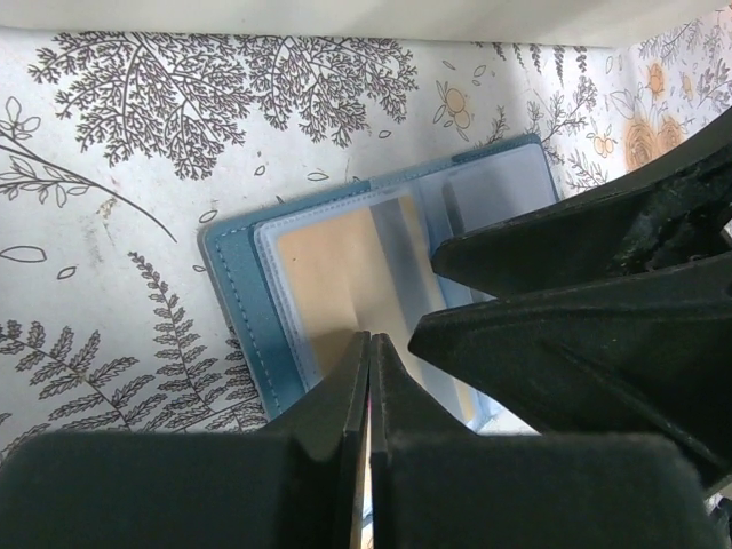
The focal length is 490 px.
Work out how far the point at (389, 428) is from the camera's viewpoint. 7.7 cm.
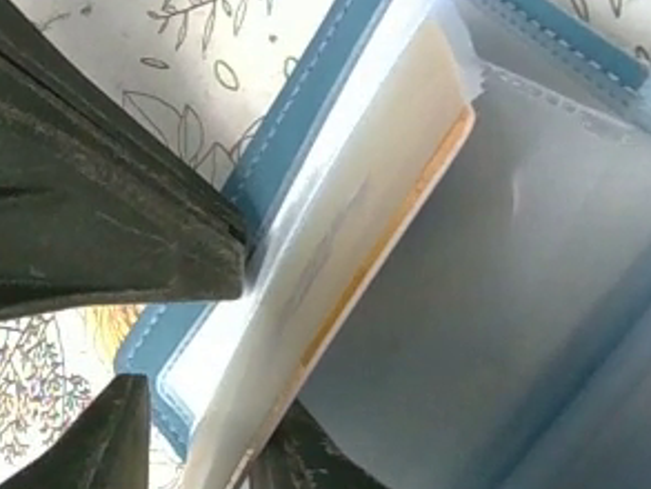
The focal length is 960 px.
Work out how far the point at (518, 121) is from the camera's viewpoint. 14.9 cm.
